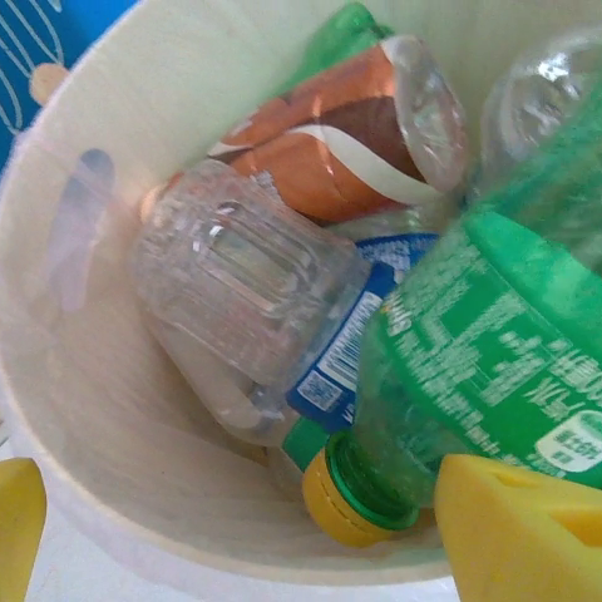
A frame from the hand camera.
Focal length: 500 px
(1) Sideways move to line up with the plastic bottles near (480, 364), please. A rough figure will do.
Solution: Taken left-right from the claw, the plastic bottles near (480, 364) are located 49mm right.
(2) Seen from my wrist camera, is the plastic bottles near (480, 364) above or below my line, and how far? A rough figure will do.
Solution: According to the wrist camera, the plastic bottles near (480, 364) sit relative to the claw's center line at 17mm up.
